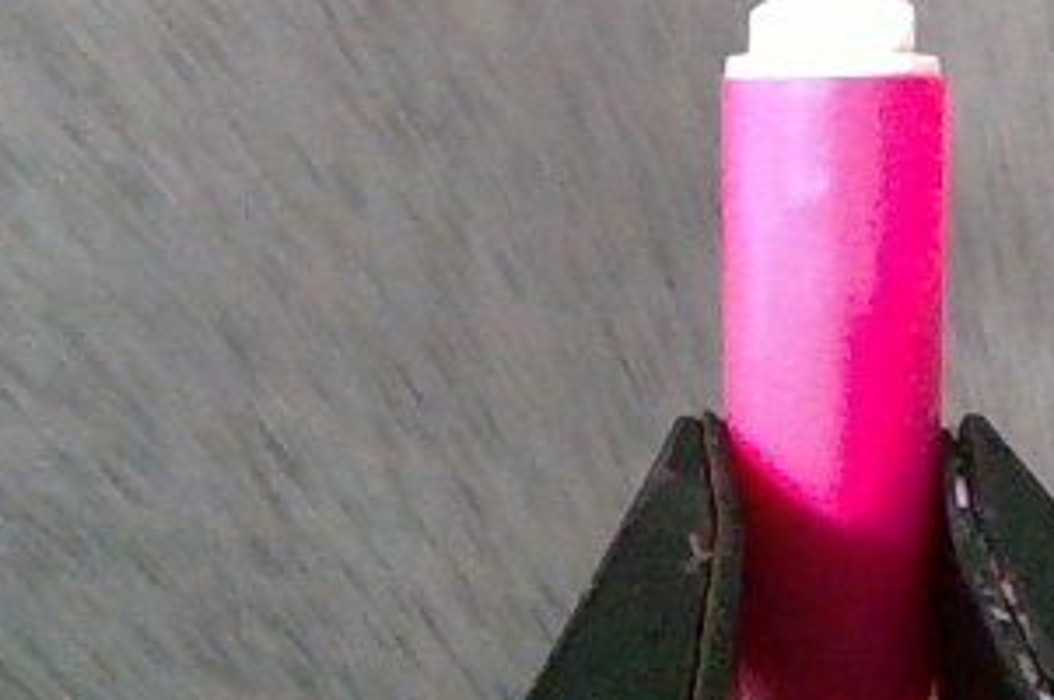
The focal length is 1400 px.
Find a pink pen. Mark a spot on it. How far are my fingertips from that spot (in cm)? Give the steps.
Where the fingertips would meet: pixel (787, 467), depth ≈ 10.0 cm
Pink pen: pixel (835, 110), depth ≈ 8.6 cm
Ahead = object depth − fingertip depth = 8.6 − 10.0 = -1.4 cm
Right of the fingertips ≈ 0.2 cm
Down from the fingertips ≈ -2.5 cm
Distance = √(ahead² + right² + down²) = √((-1.4)² + 0.2² + (-2.5)²) = 2.9 cm
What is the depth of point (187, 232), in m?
0.187
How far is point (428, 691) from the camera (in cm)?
16.6
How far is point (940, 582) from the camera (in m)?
0.084
